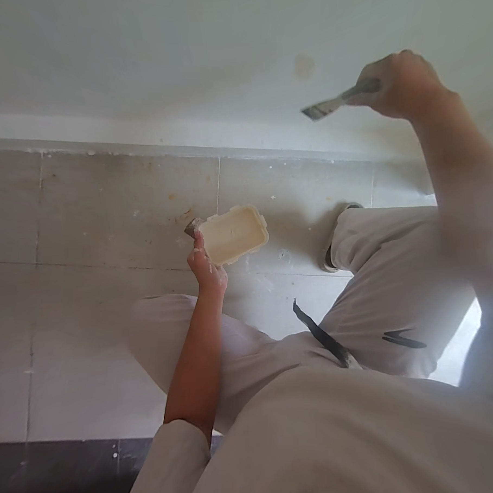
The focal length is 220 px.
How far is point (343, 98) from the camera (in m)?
0.431
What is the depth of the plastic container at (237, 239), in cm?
47.7
